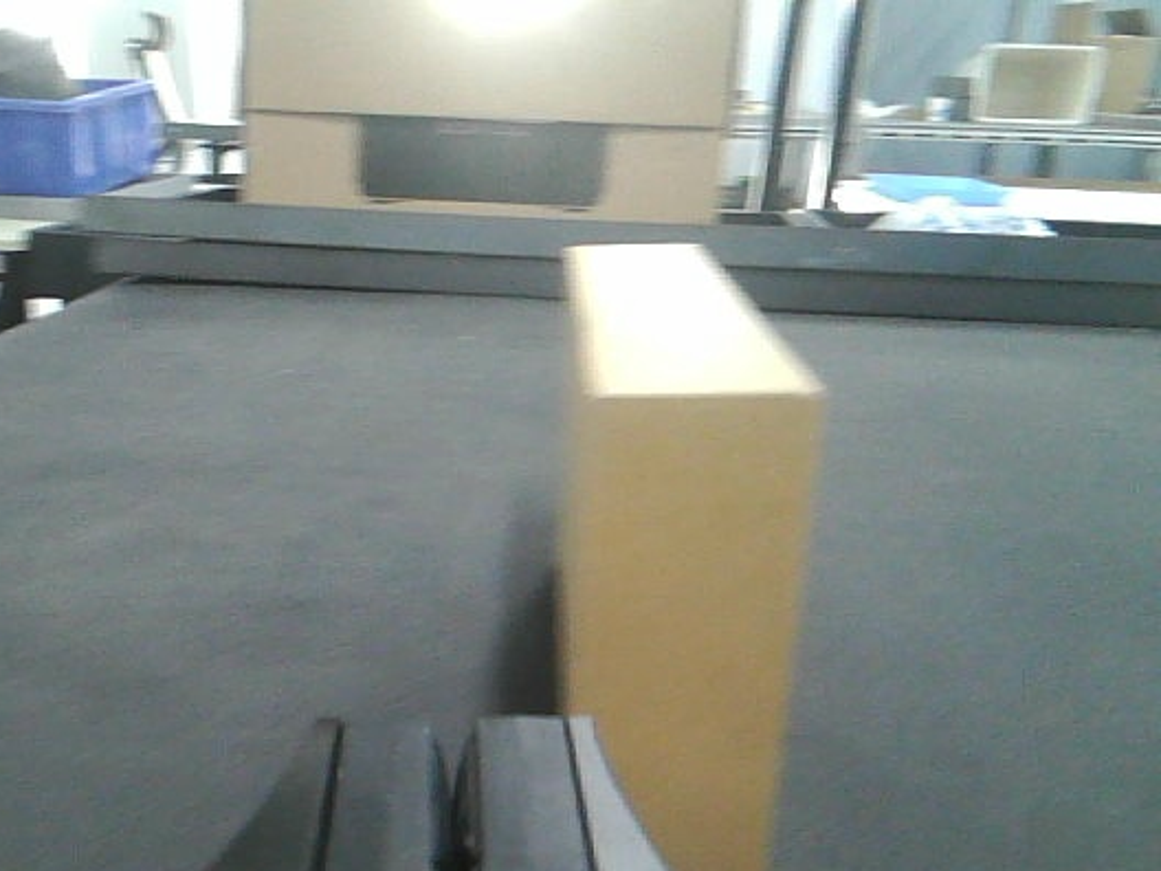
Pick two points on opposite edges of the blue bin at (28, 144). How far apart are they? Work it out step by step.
Real size: about 13.2 cm
Edges: (27, 102), (30, 194)
Apparent size = sqrt((30 - 27)^2 + (194 - 102)^2) = 92 px
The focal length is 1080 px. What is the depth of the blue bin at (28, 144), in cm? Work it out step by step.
Depth = focal length * real size / apparent size = 1080 * 13.2 / 92 = 155.0 cm
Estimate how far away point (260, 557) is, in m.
0.505
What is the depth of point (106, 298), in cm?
103.8
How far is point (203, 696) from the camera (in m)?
0.395
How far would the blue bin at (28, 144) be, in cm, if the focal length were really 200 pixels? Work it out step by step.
Depth = focal length * real size / apparent size = 200 * 13.2 / 92 = 28.7 cm
